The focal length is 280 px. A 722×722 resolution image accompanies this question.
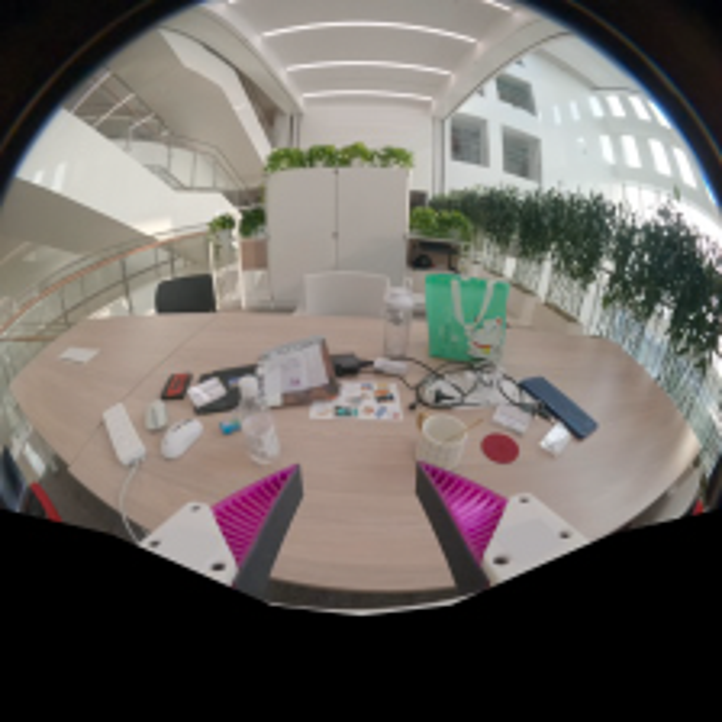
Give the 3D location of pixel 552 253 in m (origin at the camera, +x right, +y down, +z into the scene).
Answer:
(2.171, -1.216, 2.493)

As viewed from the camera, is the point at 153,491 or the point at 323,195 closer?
the point at 153,491

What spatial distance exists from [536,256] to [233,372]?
3463mm

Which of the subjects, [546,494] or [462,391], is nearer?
[546,494]

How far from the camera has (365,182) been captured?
2.48m

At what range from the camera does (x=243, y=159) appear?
4.43m

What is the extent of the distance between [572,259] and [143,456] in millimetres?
3403

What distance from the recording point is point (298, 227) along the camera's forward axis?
8.913ft

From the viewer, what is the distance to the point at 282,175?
2407 mm

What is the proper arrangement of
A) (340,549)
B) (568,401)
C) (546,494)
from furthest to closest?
(568,401) → (546,494) → (340,549)

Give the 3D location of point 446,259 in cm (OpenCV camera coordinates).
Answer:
(101.9, -121.9, 318.3)

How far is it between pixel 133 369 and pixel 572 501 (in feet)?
4.15

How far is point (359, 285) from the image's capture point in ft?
3.91

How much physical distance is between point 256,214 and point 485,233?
334.3 cm

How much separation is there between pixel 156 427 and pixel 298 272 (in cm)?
272.4

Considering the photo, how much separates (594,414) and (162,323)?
171.6 centimetres

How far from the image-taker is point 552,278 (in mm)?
2601

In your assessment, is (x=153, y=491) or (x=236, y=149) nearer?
(x=153, y=491)

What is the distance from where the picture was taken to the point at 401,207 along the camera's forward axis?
2620mm

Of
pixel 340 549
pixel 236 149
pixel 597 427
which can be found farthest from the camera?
pixel 236 149

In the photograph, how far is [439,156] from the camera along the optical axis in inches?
219.08

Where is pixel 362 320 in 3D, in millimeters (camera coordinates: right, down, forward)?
(-1, -157, 1139)

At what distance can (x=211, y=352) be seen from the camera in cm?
84.9
